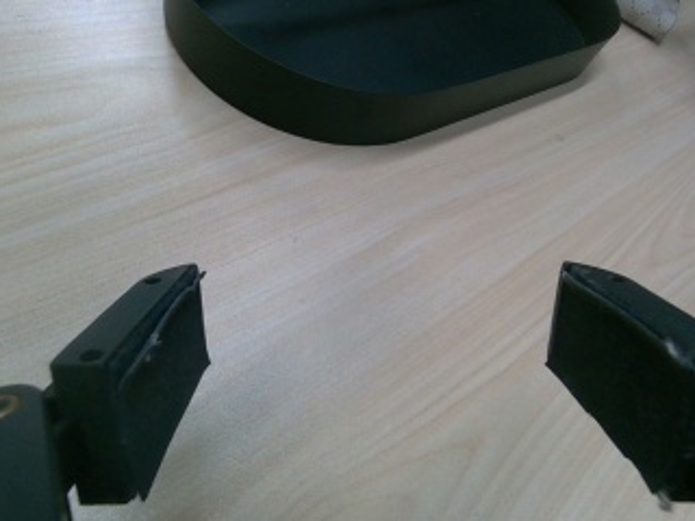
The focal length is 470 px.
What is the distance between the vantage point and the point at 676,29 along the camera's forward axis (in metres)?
0.407

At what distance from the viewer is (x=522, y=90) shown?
25.9 centimetres

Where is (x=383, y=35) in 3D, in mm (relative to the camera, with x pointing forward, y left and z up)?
(257, -19, 122)

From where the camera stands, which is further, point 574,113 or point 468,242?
point 574,113

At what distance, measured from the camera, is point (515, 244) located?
208 mm

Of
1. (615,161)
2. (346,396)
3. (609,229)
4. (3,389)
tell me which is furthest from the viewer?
(615,161)

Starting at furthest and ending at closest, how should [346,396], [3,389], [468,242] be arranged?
[468,242]
[346,396]
[3,389]

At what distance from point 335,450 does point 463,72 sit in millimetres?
215

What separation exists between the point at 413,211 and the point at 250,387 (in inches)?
3.92

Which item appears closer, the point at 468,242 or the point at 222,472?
the point at 222,472

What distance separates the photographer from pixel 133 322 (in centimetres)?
7.2

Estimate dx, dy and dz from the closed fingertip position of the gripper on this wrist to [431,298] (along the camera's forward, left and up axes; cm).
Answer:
(6.4, -2.5, -0.7)

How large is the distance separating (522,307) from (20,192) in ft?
0.604

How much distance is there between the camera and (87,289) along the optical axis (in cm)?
13.9

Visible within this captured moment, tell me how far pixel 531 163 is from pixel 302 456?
18.4 centimetres

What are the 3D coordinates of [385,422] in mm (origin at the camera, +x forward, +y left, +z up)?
(148, -12, -51)

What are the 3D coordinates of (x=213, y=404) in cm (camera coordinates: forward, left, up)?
(13.4, 3.8, -4.1)

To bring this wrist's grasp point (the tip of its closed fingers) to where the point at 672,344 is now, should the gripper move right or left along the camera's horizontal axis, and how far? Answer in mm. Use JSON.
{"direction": "right", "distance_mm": 41}

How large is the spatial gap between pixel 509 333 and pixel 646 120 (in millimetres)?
215

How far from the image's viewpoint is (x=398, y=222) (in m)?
0.192

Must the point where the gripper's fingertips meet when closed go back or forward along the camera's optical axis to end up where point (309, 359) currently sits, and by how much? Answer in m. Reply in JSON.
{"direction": "forward", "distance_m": 0.036}

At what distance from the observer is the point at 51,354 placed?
126 mm

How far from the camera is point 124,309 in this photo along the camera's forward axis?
0.252 ft

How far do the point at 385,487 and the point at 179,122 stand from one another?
0.149m

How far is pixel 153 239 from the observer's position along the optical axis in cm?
15.3

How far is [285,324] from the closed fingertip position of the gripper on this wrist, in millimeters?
50

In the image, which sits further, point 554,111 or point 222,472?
point 554,111
